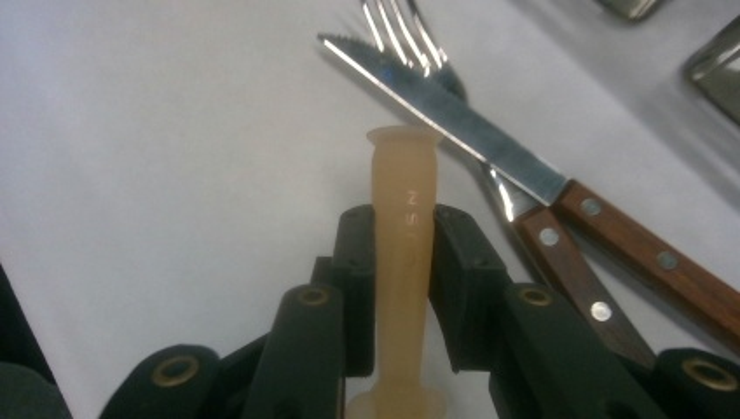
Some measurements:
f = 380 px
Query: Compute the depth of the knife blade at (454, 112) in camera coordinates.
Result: I'd estimate 0.138 meters.
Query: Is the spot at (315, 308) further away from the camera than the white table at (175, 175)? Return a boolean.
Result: false
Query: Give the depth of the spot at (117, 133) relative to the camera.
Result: Its depth is about 0.149 meters.
